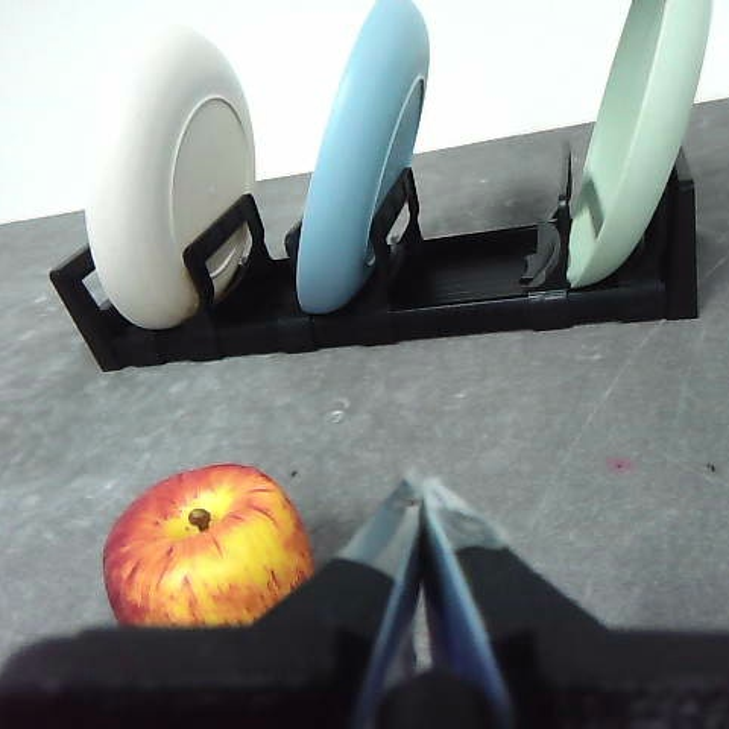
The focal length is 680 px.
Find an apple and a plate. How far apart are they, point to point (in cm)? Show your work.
Apple: pixel (210, 547), depth ≈ 22.4 cm
Plate: pixel (176, 155), depth ≈ 40.1 cm
Gap in the image plane ≈ 19.6 cm
Depth gap = 40.1 - 22.4 = 17.7 cm
Total distance = √(gap in the image plane² + depth gap²) = √(19.6² + 17.7²) = 26.4 cm
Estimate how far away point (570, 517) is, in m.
0.28
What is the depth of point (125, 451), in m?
0.40
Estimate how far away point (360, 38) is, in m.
0.34
